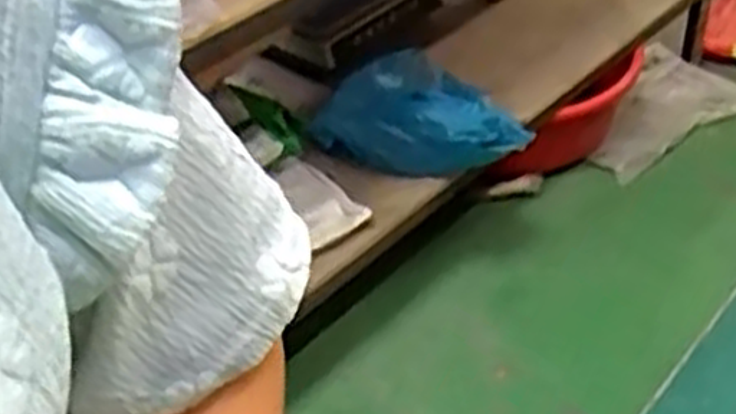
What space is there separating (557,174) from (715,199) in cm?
26.1

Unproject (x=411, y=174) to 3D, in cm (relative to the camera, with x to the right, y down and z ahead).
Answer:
(5.9, -4.3, 138.0)

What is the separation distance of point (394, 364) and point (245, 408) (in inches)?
41.28

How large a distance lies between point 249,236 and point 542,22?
1386mm

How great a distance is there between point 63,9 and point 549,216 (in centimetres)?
151.0

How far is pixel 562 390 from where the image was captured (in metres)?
1.36

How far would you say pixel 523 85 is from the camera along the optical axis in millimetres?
1590

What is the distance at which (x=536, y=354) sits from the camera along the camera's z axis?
1.40 meters

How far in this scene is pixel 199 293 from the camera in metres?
0.33

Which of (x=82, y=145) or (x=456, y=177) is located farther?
(x=456, y=177)

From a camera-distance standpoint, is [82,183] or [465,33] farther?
[465,33]

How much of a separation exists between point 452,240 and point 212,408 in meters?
1.22

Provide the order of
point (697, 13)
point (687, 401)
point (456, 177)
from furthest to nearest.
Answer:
point (697, 13), point (456, 177), point (687, 401)

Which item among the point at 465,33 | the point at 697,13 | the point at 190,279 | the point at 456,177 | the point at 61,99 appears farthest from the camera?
the point at 697,13

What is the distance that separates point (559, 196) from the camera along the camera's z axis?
5.565ft

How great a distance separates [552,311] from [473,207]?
267 millimetres

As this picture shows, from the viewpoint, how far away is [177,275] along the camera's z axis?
12.52 inches

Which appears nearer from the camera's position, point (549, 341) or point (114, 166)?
point (114, 166)

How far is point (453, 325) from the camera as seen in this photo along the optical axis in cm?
143.2

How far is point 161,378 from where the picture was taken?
32.4cm

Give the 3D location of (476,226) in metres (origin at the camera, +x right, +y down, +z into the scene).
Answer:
(0.172, 0.031, 1.616)

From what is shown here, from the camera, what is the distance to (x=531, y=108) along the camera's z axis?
159.5 cm

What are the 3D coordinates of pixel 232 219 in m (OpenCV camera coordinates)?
(-0.044, 0.004, 0.332)
